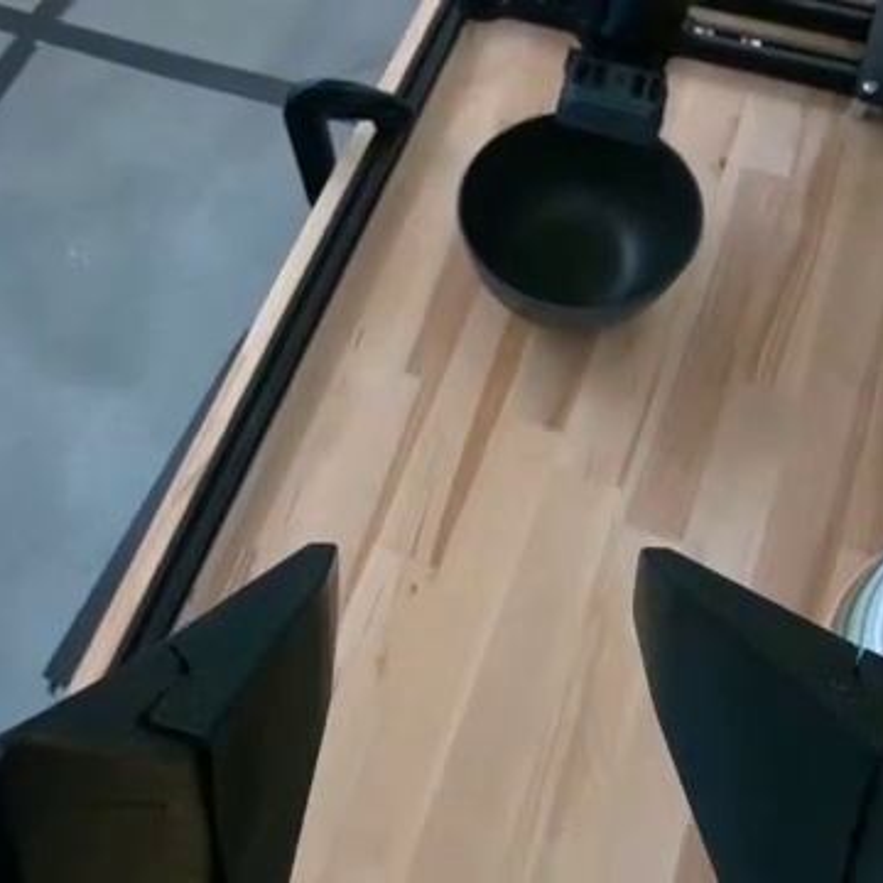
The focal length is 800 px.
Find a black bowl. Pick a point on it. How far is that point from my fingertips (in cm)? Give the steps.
Where the fingertips would meet: pixel (503, 588), depth ≈ 11.0 cm
Black bowl: pixel (580, 199), depth ≈ 54.9 cm
Forward = object depth − fingertip depth = 54.9 − 11.0 = 43.9 cm
Right of the fingertips ≈ 9.4 cm
Down from the fingertips ≈ -19.2 cm
Straight-line distance = √(forward² + right² + down²) = √(43.9² + 9.4² + (-19.2)²) = 48.8 cm
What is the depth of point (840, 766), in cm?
6.4
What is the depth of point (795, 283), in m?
0.55
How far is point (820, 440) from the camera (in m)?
0.51
